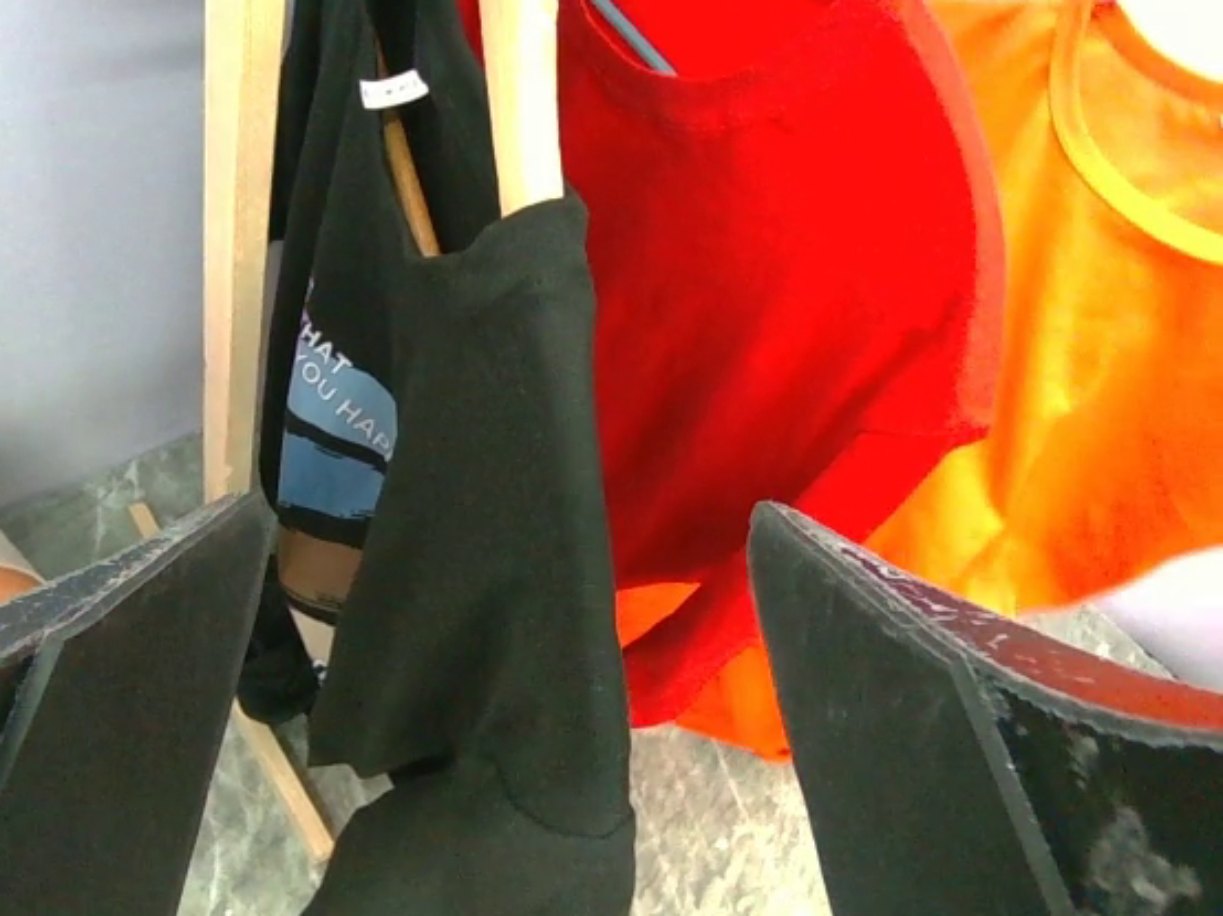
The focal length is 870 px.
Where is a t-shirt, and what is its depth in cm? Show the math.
Location: (1093, 480)
Opposite edges: (1046, 1), (1046, 605)
Span in pixels = 605 - 1 = 604 px
Physical span ≈ 35.5 cm
Depth = focal length * physical span / span in pixels = 870 * 35.5 / 604 = 51.1 cm
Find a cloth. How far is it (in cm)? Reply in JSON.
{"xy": [475, 678], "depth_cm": 25.9}
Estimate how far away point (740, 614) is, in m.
0.39
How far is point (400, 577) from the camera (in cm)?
28.4
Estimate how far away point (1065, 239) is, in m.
0.47
